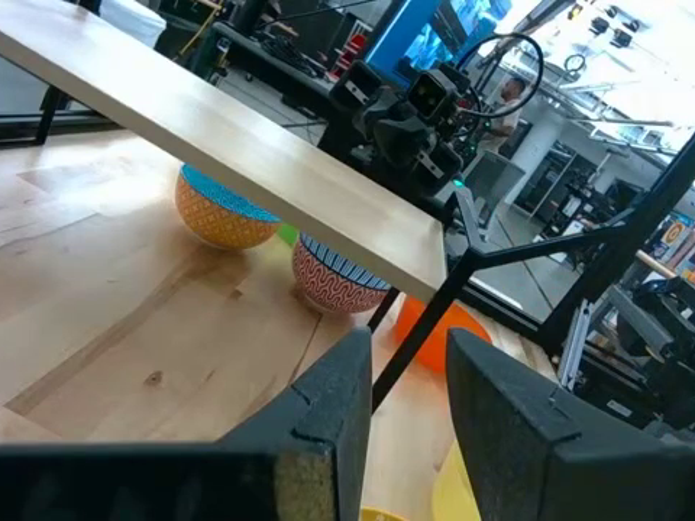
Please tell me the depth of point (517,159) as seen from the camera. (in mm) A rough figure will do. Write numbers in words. three thousand nine hundred eighty-seven millimetres
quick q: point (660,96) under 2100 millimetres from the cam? no
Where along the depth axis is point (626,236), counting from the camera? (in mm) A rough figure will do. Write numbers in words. seven hundred thirteen millimetres
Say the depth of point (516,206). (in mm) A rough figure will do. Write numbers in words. three thousand nine hundred ninety-one millimetres
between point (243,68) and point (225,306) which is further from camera point (243,68)
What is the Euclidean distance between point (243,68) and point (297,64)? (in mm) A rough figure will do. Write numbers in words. one hundred thirty millimetres
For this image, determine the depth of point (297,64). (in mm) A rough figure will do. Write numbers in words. one thousand one hundred sixty-five millimetres
